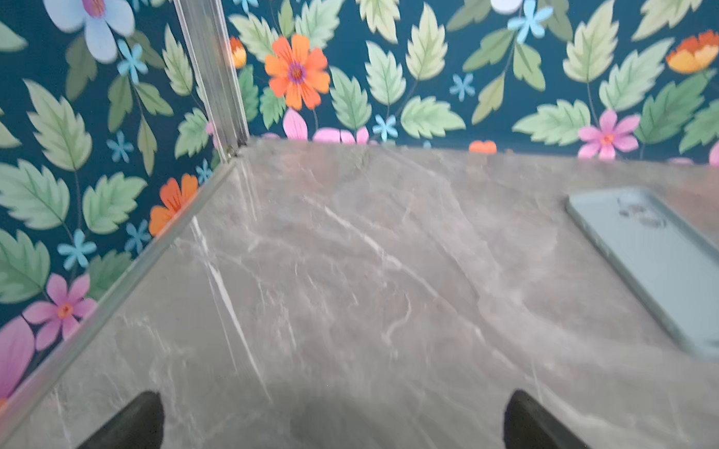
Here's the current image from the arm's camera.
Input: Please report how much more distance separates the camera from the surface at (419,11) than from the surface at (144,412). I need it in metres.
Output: 0.294m
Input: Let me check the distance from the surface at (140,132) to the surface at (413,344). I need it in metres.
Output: 0.353m
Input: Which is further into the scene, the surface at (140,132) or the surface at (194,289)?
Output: The surface at (140,132)
